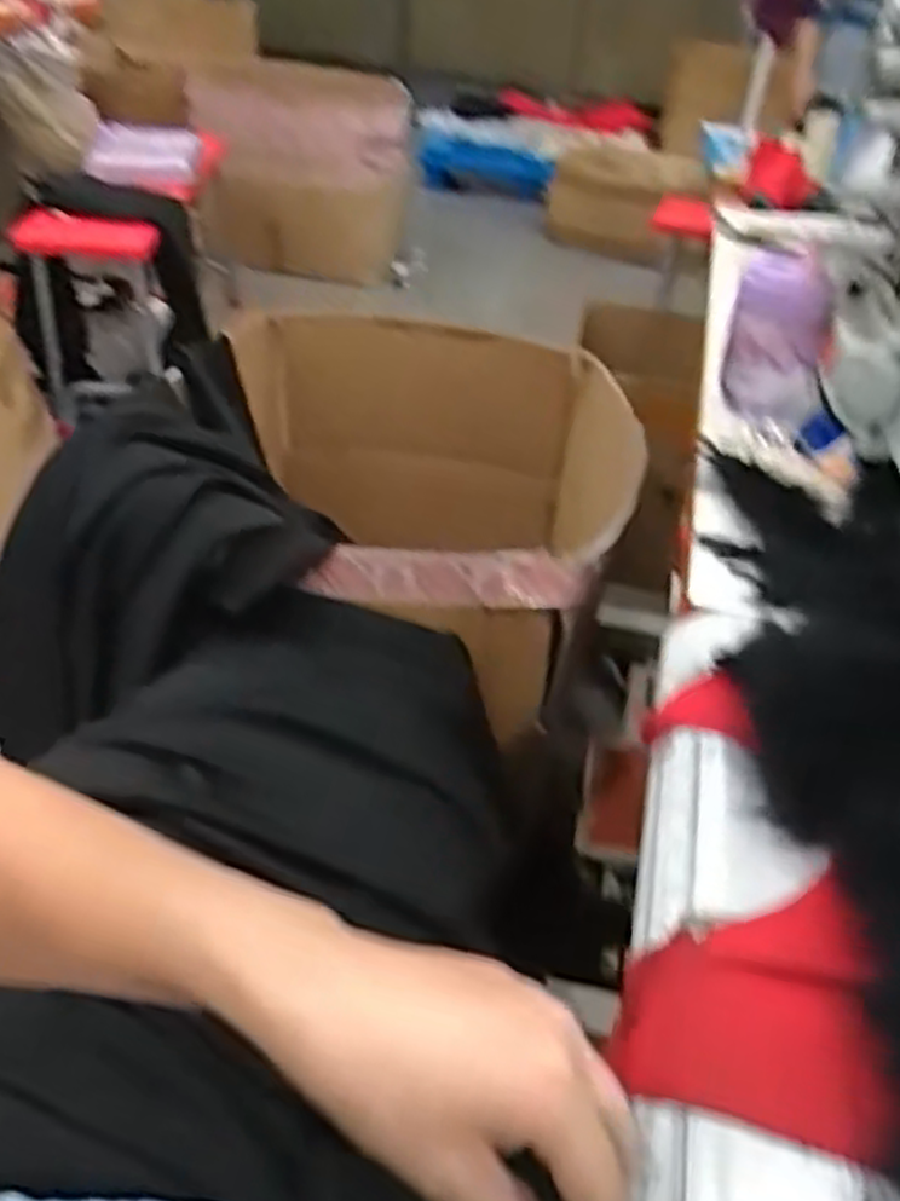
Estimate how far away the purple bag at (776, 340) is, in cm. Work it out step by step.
Endpoints: (791, 251), (762, 426)
Real size: about 15.2 cm
Size in the image = sqrt((791 - 762)^2 + (426 - 251)^2) = 177 px
Focal length: about 940 px
Distance = focal length * real size / size in the image = 940 * 15.2 / 177 = 80.7 cm
